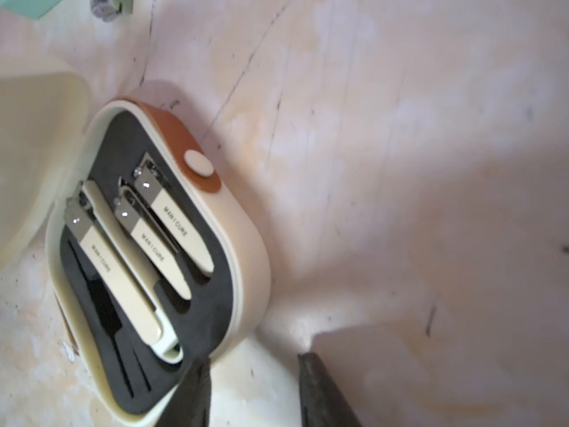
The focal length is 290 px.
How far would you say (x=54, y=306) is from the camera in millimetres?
180

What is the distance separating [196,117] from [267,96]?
34 mm

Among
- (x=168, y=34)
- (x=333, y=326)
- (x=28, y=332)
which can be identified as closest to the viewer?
(x=333, y=326)

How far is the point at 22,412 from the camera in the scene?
0.687ft

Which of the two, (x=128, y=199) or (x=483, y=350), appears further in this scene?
(x=128, y=199)

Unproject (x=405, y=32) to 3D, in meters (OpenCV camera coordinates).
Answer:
(0.033, -0.047, 0.086)

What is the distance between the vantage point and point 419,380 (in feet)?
0.291

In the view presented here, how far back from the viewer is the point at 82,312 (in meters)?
0.132

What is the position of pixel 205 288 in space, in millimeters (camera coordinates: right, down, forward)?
(-27, 23, 95)

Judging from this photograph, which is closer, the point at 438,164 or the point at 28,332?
the point at 438,164

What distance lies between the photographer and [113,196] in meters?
0.113

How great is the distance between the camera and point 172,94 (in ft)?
0.407

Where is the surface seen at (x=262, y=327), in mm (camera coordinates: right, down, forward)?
(-9, 40, 110)

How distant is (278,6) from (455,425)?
0.427ft

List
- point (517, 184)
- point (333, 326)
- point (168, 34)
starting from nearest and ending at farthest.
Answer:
1. point (517, 184)
2. point (333, 326)
3. point (168, 34)

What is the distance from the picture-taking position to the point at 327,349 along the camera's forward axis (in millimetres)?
99

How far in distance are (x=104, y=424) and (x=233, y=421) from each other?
0.102 m

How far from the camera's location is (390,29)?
0.088 metres

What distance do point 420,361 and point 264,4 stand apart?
11.8cm

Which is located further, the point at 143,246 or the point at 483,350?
the point at 143,246

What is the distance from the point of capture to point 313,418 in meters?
0.080

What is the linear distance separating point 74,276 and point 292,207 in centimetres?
11.5

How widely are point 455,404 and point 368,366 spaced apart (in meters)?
0.023
